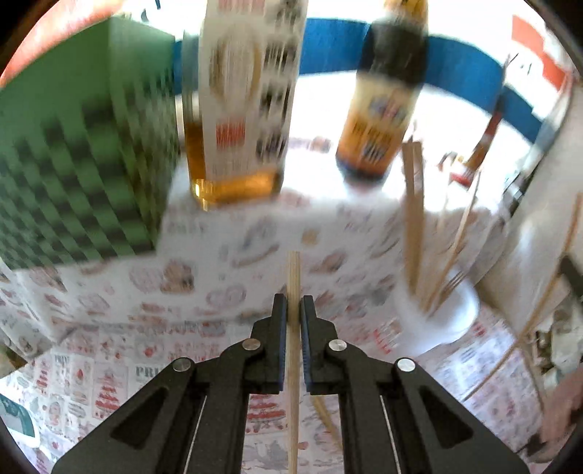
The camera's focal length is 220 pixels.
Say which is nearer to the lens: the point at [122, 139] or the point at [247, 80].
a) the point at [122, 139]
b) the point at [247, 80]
a

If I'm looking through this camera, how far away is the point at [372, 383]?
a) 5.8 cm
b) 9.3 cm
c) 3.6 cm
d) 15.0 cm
a

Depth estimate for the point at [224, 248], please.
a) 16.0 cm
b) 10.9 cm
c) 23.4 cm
a

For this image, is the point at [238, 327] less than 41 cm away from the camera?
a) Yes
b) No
a

